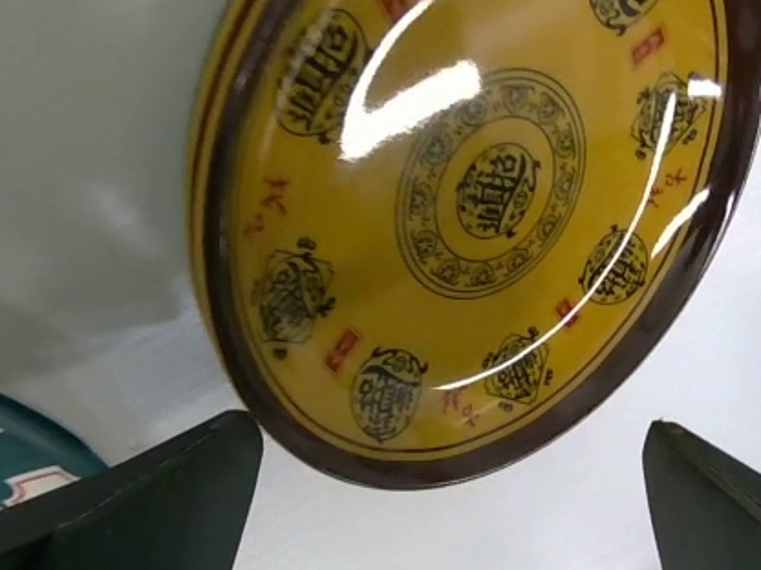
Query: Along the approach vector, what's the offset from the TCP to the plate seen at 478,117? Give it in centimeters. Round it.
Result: 5 cm
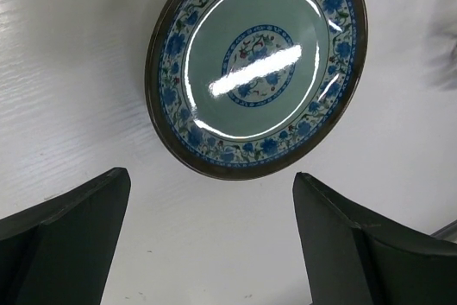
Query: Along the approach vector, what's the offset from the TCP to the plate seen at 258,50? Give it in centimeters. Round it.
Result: 9 cm
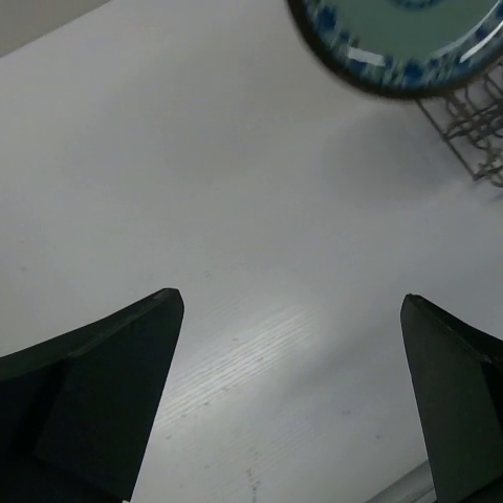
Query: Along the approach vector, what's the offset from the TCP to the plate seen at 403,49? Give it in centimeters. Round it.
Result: 16 cm
